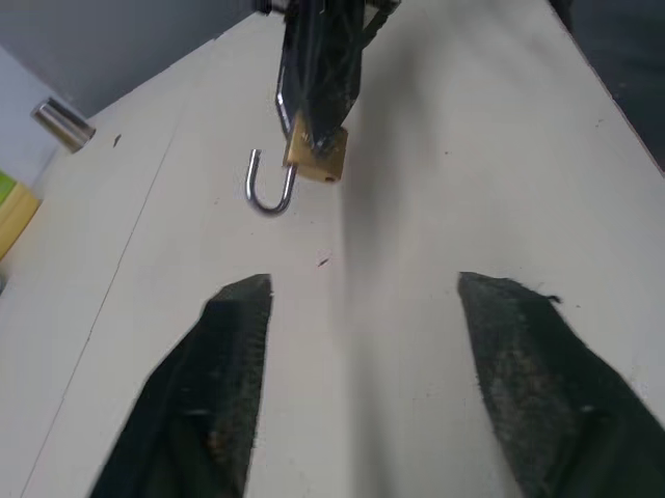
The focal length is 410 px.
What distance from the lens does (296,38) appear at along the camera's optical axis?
0.504ft

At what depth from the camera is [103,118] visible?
2.083 feet

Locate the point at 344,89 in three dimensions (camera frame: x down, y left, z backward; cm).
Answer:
(-5.7, -0.4, -14.6)

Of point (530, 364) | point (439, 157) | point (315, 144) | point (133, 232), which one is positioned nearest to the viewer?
point (530, 364)

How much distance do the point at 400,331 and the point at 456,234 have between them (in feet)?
0.154

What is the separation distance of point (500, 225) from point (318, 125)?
8.2 cm

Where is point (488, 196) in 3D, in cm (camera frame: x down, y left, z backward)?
(-2.3, -6.6, -17.4)

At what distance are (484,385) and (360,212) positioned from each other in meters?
0.134

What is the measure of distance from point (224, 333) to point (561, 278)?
0.118 meters

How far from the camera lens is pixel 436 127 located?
0.214 meters

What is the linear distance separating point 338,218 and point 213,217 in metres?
0.111

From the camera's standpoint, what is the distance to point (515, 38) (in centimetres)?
22.3

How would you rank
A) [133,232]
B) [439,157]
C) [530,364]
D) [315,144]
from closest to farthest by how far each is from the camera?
[530,364], [315,144], [439,157], [133,232]

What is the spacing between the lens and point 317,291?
0.199 meters

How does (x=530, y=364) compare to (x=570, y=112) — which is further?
(x=570, y=112)

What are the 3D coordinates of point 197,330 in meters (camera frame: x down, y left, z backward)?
(0.015, 0.024, -0.074)

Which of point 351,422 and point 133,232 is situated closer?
point 351,422

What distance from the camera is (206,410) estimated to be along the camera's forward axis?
2.39 inches

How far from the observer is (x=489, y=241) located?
0.162m

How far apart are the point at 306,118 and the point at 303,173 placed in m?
0.022

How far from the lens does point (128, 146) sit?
1.633 ft

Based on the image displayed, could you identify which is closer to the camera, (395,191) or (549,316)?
(549,316)

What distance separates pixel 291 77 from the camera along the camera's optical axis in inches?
6.09
